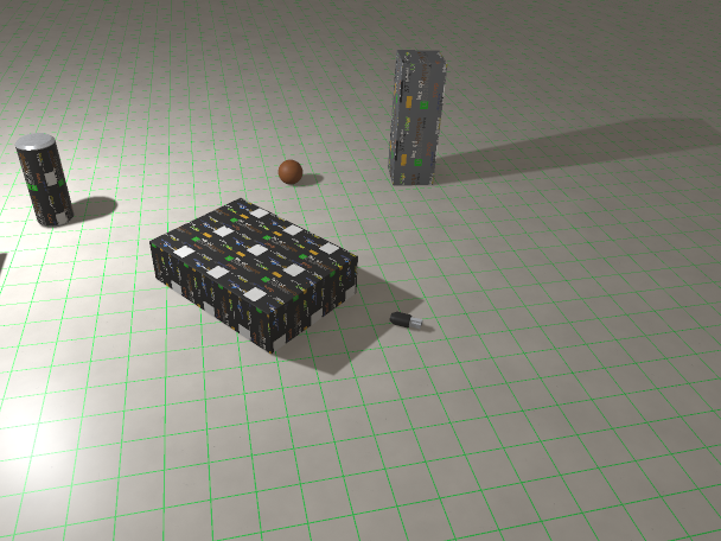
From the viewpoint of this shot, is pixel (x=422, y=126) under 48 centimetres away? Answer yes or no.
No
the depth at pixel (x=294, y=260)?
Approximately 79.8 centimetres
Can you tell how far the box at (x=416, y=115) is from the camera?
Approximately 103.1 centimetres
